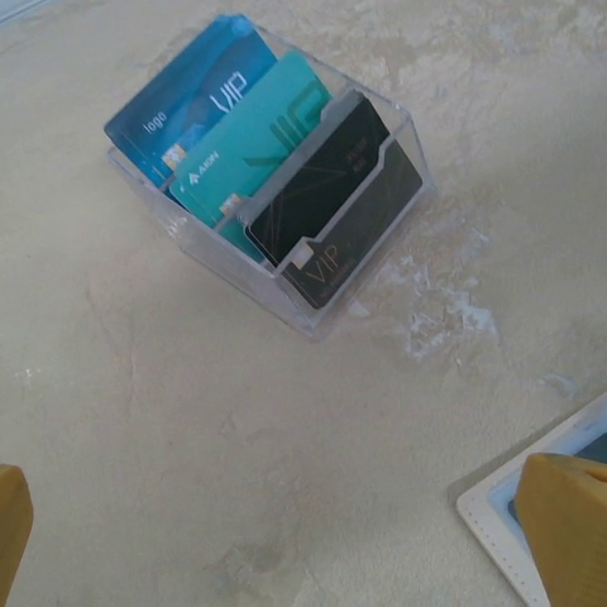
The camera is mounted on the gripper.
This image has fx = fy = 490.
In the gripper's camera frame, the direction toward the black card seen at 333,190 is up.
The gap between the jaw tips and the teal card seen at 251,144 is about 172 millimetres.
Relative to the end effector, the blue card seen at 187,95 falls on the left.
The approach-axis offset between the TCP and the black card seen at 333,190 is 155 millimetres.
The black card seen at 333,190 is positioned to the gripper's right.
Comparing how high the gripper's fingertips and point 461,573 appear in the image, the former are higher.
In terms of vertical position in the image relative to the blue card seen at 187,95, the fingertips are further down.
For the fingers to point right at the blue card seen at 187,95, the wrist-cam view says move up.
